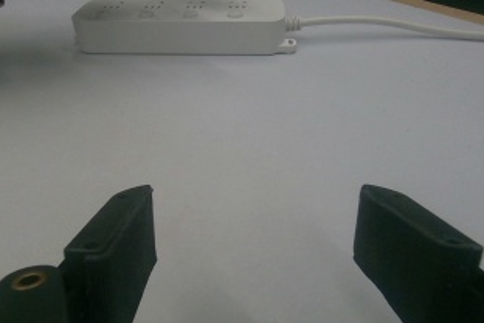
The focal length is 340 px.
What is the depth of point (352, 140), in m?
0.223
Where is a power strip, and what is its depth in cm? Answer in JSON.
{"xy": [120, 27], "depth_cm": 31.1}
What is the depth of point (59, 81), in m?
0.290
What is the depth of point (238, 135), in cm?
22.9
